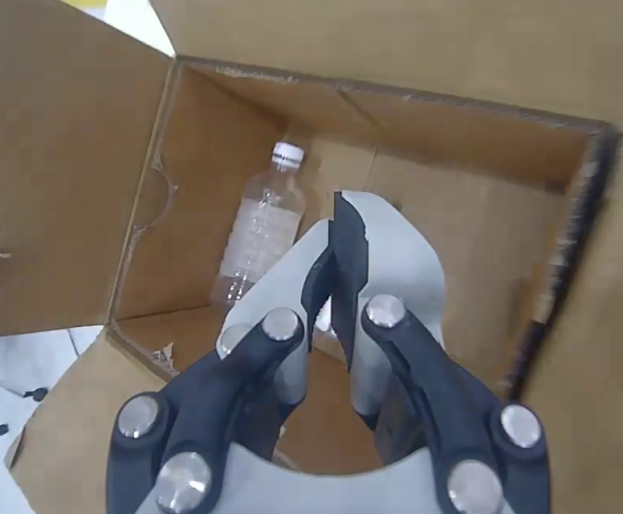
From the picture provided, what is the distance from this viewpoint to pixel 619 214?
0.472ft

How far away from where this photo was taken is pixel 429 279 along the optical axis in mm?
91

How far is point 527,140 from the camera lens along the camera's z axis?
0.20 metres

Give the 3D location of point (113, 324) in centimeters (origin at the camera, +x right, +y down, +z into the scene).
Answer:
(-16.9, 5.7, 34.1)

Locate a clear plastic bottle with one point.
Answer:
[259, 236]

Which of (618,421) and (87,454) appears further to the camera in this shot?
(87,454)

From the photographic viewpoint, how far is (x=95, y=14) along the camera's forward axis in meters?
1.66

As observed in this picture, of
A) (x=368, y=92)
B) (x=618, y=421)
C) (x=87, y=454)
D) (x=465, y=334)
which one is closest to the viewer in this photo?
(x=618, y=421)

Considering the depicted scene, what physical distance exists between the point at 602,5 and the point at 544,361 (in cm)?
14.3

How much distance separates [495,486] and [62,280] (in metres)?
0.32

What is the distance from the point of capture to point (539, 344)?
17.3cm

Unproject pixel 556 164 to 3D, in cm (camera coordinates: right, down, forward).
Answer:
(14.9, -5.6, 22.0)

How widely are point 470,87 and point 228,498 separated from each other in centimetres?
18.6

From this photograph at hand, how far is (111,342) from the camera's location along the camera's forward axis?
1.081 ft

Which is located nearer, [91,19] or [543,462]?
[543,462]

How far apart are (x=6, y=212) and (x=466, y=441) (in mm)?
296

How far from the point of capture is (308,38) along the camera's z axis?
20.6 centimetres

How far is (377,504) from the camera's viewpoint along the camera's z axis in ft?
0.19
